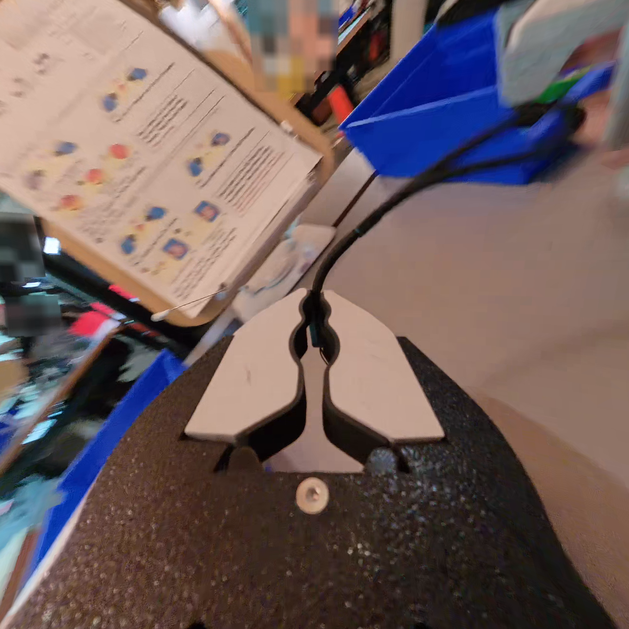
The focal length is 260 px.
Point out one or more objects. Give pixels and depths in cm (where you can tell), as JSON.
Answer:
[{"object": "black cord", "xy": [369, 223]}, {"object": "blue bin", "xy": [425, 136], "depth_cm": 29.4}]

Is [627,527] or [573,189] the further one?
[573,189]

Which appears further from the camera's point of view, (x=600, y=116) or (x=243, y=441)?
(x=600, y=116)

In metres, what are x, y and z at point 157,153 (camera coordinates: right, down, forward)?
(-0.200, -0.206, 0.337)

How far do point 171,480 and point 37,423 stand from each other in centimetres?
190.8

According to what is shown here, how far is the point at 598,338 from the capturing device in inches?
6.42

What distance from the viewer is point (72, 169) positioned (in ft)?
1.050

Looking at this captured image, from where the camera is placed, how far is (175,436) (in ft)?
0.206

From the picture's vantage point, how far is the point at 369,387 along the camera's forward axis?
7.5cm

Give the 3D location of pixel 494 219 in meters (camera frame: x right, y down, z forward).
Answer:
(0.179, -0.094, 0.263)

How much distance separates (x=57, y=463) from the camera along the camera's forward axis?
178.1 centimetres

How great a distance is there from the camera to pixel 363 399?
2.83 inches

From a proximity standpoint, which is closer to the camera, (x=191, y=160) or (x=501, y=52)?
(x=501, y=52)

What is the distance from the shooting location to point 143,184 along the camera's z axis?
332 millimetres

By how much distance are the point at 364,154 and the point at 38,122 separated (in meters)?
0.432

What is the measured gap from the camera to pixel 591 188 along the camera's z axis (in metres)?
0.218

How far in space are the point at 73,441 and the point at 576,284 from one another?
9.262ft

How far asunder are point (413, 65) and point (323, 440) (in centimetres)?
55.7
